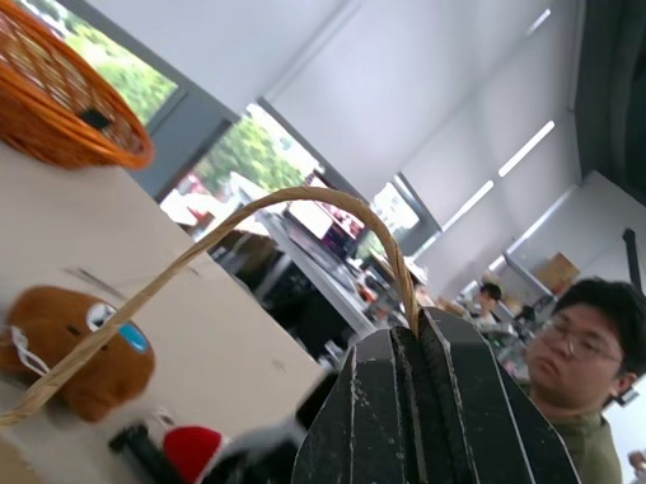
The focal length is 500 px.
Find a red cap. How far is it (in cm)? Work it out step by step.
Location: (196, 451)
Edges: (174, 468), (202, 427)
Apparent span = sqrt((202 - 174)^2 + (468 - 427)^2) = 50 px
Physical span ≈ 3.0 cm
Depth = focal length * physical span / apparent span = 500 * 3.0 / 50 = 30.0 cm
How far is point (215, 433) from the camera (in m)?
0.328
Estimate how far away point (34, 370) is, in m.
0.278
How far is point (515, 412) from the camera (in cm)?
6.6
